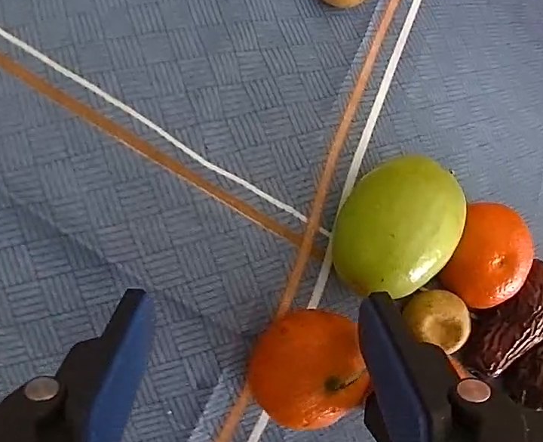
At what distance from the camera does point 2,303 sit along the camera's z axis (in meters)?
0.113

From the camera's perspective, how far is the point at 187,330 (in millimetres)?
134

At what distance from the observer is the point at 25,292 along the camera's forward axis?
11.6 centimetres

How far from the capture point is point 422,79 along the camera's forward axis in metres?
0.177

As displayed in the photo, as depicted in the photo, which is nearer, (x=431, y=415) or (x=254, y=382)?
(x=431, y=415)

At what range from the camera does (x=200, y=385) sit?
0.134m

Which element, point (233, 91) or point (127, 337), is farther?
point (233, 91)

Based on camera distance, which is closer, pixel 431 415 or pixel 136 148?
pixel 431 415

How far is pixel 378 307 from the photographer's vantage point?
0.108 metres

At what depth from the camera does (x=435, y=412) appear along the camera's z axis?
7.1 cm

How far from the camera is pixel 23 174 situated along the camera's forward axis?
0.389 feet

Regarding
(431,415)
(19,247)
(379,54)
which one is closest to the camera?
(431,415)

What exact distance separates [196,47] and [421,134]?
9.3cm

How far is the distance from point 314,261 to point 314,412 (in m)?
0.050

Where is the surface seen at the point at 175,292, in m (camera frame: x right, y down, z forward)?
(-0.028, 0.021, 0.134)

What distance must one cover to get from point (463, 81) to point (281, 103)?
0.090 m

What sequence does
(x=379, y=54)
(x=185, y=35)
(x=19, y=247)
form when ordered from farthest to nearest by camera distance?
(x=379, y=54), (x=185, y=35), (x=19, y=247)

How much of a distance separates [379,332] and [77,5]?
130 millimetres

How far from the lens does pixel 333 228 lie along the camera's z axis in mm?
143

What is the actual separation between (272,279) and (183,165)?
0.045 metres

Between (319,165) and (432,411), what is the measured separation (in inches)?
3.93

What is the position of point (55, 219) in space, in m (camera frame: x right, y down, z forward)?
(-0.061, 0.001, 0.121)

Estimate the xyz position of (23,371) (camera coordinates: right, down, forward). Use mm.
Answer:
(-70, 45, 114)
